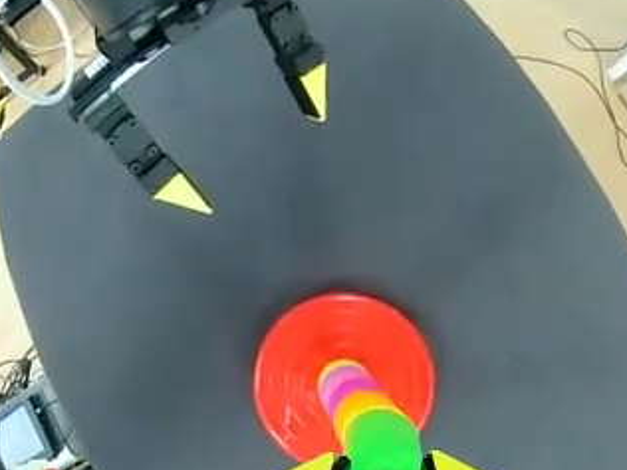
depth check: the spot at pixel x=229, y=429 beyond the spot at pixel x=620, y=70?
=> No
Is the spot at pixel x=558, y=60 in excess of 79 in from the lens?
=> No
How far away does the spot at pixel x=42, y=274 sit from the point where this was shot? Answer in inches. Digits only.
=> 16.6
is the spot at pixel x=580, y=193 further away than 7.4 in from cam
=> Yes
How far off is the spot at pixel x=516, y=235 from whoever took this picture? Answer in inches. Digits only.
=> 16.1
